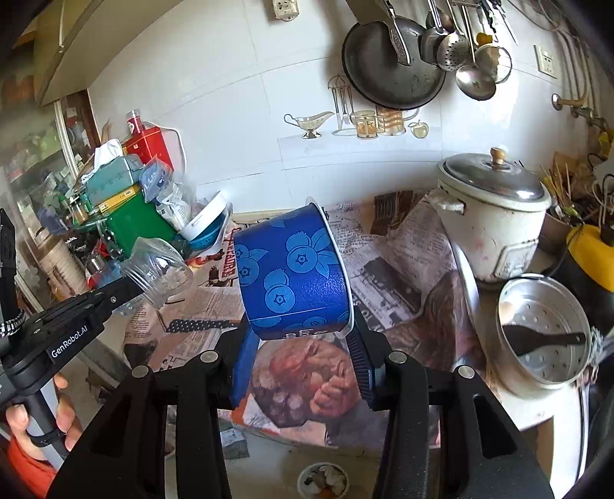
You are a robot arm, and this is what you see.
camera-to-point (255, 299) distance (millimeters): 88
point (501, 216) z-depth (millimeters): 243
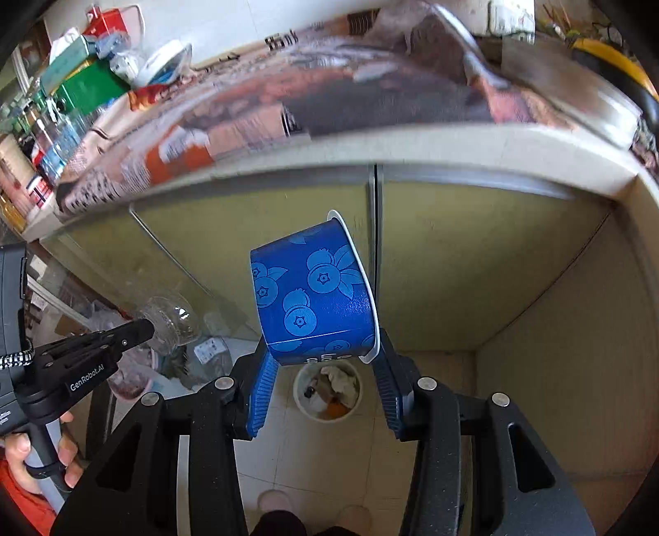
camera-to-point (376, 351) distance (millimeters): 91
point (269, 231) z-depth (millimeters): 276
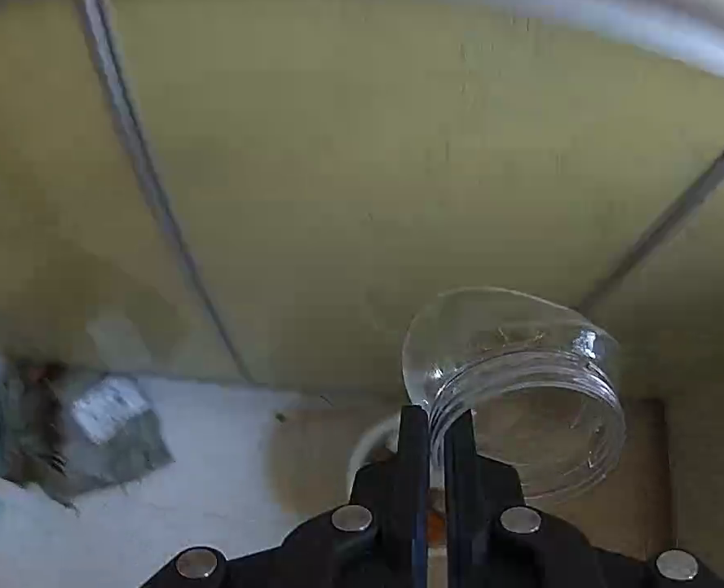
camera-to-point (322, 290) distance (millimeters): 419
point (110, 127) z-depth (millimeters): 243
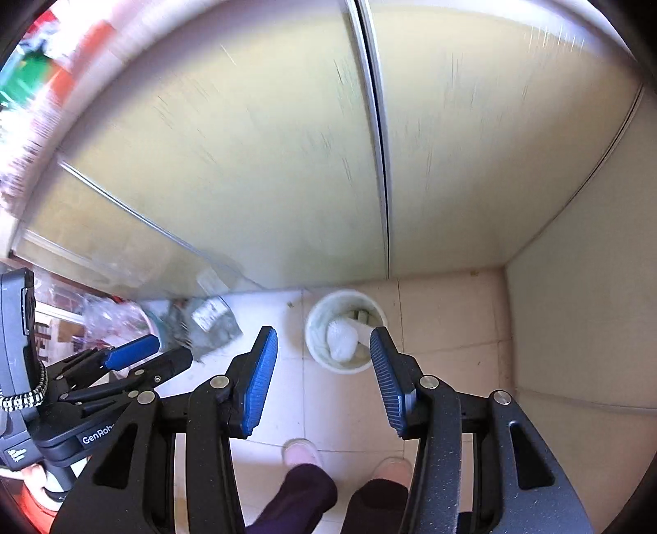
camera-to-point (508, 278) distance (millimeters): 508
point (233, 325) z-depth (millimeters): 737
